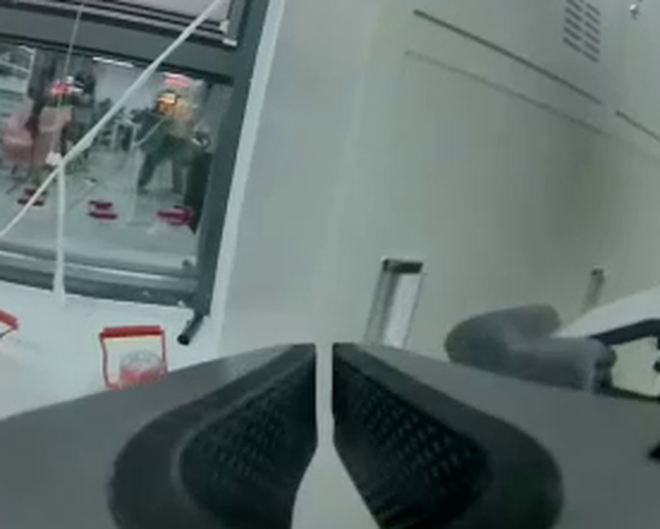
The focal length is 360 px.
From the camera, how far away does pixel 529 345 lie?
190 mm

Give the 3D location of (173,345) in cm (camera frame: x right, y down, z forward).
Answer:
(-33.9, 19.0, 77.7)

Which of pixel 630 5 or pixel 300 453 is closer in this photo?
pixel 300 453

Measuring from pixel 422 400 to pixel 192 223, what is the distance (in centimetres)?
108.1

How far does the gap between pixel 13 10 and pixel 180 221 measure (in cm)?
73.3

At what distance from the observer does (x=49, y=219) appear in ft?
2.99

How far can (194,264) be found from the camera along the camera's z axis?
1059mm

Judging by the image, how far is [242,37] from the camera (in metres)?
0.73

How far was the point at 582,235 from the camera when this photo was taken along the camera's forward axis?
1.148ft

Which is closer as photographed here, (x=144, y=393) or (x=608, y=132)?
(x=144, y=393)

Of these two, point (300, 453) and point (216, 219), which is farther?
point (216, 219)

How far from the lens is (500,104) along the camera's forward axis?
25.6 cm

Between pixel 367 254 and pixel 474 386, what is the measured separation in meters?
0.17

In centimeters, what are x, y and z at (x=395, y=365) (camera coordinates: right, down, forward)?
(1.7, 2.7, 9.7)

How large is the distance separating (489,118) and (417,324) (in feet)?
0.57

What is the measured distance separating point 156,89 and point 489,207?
941 mm

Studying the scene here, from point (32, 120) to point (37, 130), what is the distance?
0.03 m

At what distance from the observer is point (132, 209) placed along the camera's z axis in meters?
0.99

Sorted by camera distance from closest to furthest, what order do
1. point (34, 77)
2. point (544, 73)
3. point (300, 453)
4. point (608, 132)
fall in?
point (300, 453) < point (544, 73) < point (608, 132) < point (34, 77)

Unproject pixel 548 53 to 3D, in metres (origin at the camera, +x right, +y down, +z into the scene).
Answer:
(0.204, -0.179, 0.260)

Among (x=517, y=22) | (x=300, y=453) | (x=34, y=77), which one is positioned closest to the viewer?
(x=300, y=453)

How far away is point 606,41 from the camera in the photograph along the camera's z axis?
0.941 feet

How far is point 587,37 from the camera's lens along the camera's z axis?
0.898 feet
